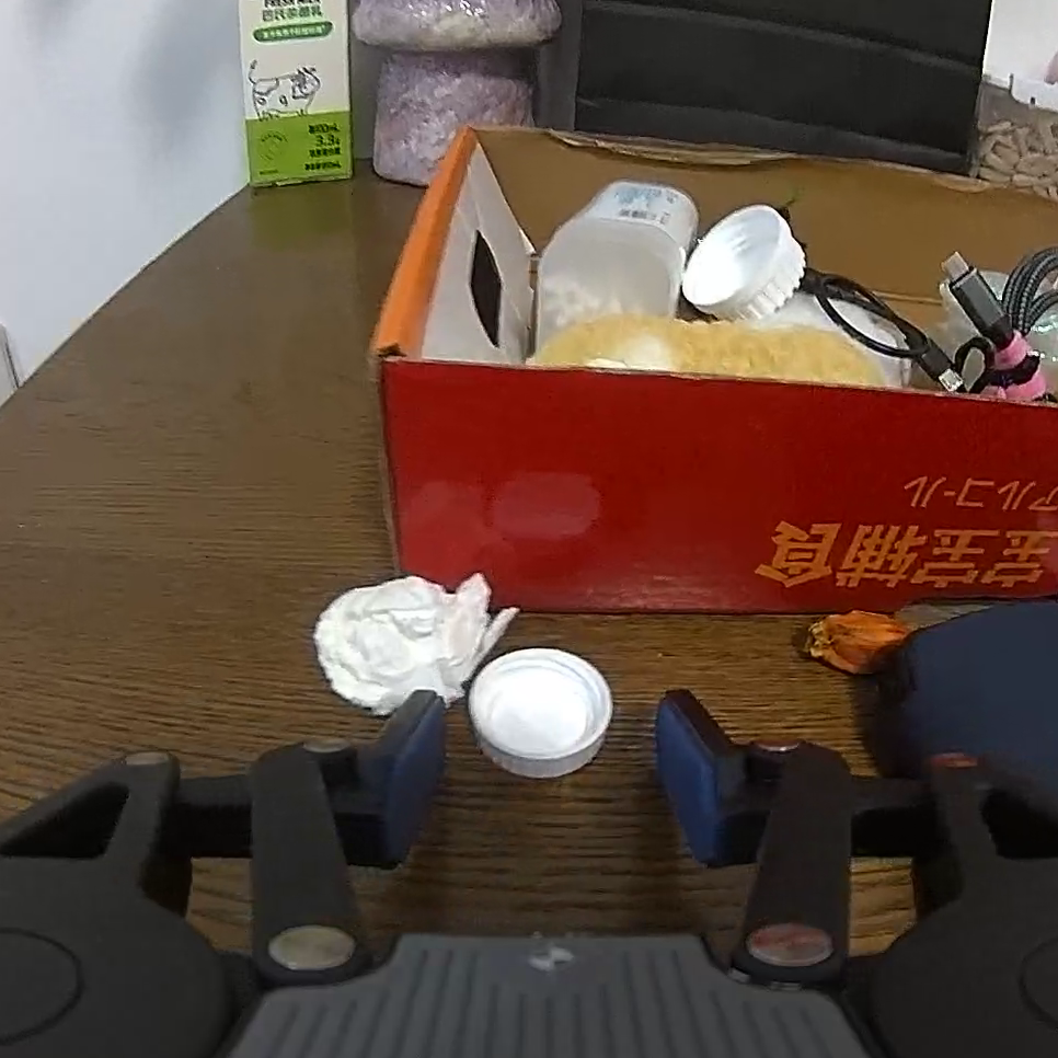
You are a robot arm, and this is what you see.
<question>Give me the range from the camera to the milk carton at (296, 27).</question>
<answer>~44.6 centimeters</answer>
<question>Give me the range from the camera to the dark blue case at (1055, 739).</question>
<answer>~14.4 centimeters</answer>
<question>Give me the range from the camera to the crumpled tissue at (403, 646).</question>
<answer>~17.5 centimeters</answer>
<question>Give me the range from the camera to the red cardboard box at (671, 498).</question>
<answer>~17.9 centimeters</answer>
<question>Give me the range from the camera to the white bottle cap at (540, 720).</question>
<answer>~16.9 centimeters</answer>
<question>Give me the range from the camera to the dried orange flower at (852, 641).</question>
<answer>~18.9 centimeters</answer>
